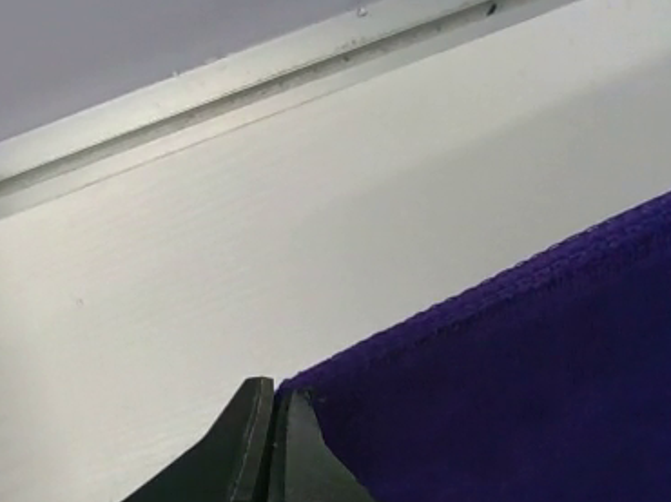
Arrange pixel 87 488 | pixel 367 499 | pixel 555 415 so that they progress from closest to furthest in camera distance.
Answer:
pixel 367 499 < pixel 555 415 < pixel 87 488

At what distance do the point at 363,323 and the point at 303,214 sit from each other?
59mm

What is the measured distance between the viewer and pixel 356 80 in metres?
0.358

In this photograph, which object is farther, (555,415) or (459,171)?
(459,171)

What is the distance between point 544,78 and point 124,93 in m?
0.205

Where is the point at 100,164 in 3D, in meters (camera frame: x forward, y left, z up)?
(0.354, 0.117, 0.043)

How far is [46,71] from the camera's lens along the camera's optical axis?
1.081 ft

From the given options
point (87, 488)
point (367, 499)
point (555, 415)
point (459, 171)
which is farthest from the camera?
point (459, 171)

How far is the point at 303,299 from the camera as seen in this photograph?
324 mm

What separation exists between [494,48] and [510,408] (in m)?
0.188

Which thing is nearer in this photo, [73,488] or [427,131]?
[73,488]

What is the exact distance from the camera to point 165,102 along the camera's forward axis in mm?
360

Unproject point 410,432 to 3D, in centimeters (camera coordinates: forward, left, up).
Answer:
(22.1, -2.3, -5.7)

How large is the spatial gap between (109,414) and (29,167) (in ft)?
0.438

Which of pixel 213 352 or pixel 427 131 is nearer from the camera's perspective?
pixel 213 352

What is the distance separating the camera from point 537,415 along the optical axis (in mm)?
251

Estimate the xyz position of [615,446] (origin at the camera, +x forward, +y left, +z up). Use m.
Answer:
(0.262, -0.103, -0.072)

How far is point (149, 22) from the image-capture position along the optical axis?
1.073ft

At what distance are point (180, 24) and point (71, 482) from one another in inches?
8.48

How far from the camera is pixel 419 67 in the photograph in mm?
355

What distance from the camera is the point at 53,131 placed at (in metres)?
0.359

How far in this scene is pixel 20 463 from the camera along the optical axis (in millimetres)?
309

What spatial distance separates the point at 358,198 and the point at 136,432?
0.147m
